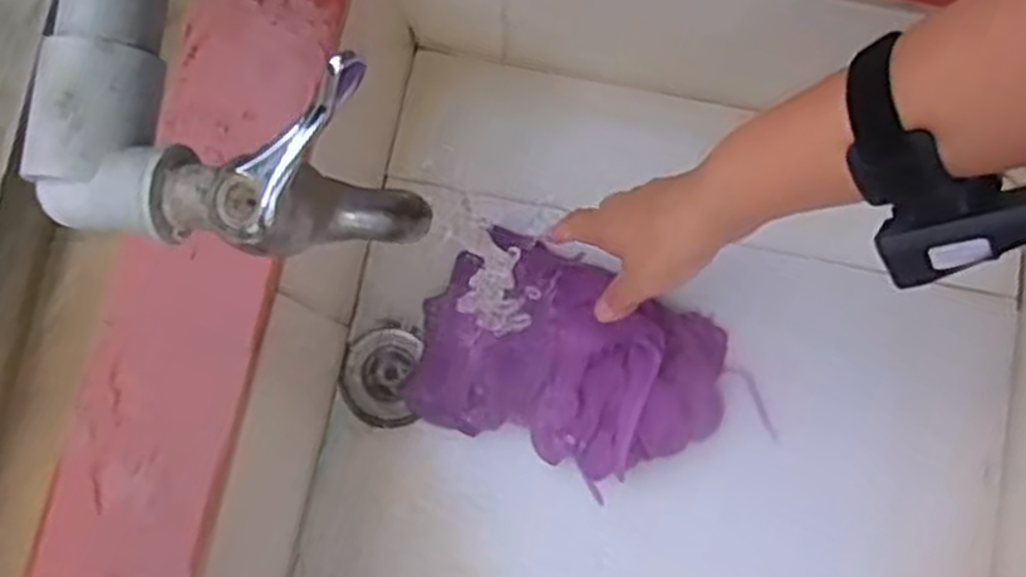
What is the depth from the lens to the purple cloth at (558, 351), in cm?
60.6
